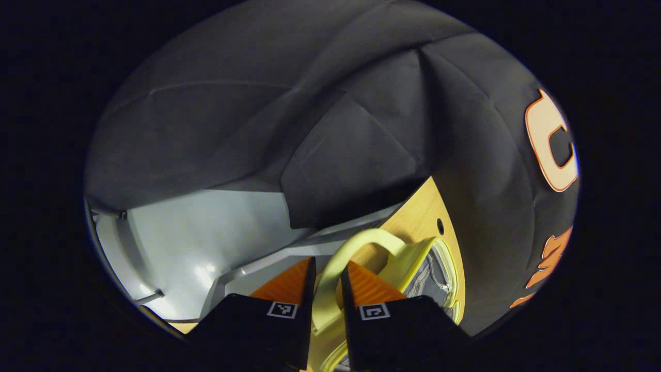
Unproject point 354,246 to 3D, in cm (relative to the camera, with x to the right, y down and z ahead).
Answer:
(2.2, 6.0, 14.3)

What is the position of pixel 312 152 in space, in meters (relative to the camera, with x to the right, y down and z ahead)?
(-0.076, -0.174, 0.667)

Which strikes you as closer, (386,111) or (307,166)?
(386,111)

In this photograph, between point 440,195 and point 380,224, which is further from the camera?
point 440,195

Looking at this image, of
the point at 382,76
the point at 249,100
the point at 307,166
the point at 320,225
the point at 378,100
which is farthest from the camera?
the point at 320,225

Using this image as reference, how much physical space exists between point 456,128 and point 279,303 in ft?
1.861

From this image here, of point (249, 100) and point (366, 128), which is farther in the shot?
point (366, 128)

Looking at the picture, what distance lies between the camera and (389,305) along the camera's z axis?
0.060 m

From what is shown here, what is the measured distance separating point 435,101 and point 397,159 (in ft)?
0.921

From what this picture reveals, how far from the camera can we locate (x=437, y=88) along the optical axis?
331 millimetres

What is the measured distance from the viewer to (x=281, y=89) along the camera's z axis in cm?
32.5

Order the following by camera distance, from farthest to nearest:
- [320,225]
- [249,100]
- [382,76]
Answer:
1. [320,225]
2. [382,76]
3. [249,100]

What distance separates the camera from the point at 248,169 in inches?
24.37

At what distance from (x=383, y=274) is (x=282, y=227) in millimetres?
828

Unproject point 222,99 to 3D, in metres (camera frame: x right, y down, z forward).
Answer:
(-0.247, -0.232, 0.263)

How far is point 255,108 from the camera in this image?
34.7cm

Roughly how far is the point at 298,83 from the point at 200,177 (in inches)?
20.75

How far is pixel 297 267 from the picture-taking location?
11.6 centimetres

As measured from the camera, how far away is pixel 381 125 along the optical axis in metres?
0.512

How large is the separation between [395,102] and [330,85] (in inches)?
8.43

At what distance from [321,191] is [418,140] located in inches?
19.23

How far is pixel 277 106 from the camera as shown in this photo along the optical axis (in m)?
0.378

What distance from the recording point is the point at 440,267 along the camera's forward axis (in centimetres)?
22.0
